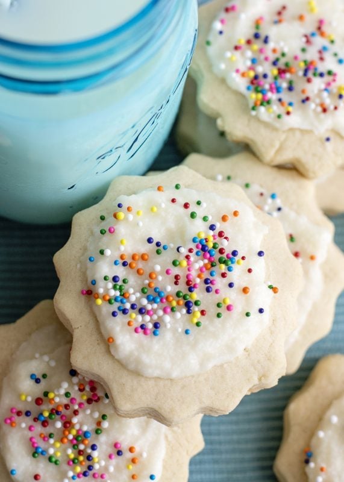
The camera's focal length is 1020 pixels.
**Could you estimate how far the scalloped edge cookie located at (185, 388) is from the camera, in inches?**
11.2 inches

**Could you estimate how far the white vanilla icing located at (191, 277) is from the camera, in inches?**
11.4 inches

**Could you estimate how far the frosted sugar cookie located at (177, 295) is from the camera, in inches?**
11.3 inches

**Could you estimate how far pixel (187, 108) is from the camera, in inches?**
13.4 inches

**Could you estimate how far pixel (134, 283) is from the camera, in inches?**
11.5 inches

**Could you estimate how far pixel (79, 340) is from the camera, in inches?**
11.3 inches

